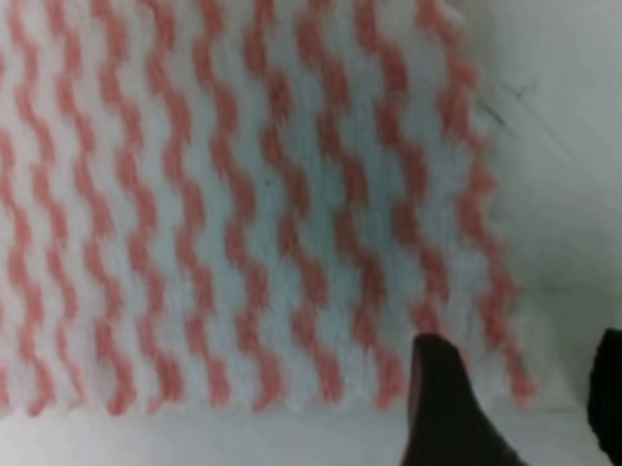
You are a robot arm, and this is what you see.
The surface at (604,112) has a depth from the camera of 12 cm.
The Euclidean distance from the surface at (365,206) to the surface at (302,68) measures 3 cm.
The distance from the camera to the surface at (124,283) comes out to 16 cm.
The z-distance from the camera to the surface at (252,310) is 15 cm.
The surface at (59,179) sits 16 cm from the camera.
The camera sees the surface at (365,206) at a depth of 13 cm.
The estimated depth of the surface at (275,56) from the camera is 14 cm.
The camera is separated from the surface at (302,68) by 14 cm.
